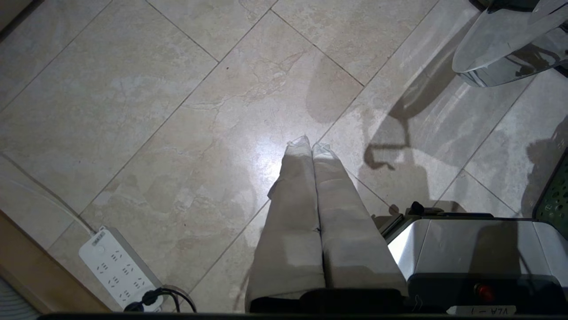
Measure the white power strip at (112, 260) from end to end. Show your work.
Real span ≈ 19.1 cm
Opposite edges: (92, 236), (142, 296)
Span in the image = √((142 − 92)² + (296 − 236)²) = 78 px
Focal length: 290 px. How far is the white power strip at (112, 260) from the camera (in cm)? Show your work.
Depth = focal length × real span / span in the image = 290 × 19.1 / 78 = 71.0 cm
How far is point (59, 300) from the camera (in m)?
0.64
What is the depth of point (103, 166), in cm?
73.5
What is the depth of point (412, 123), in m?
0.76
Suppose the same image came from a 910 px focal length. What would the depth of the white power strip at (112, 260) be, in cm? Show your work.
Depth = focal length × real span / span in the image = 910 × 19.1 / 78 = 222.8 cm
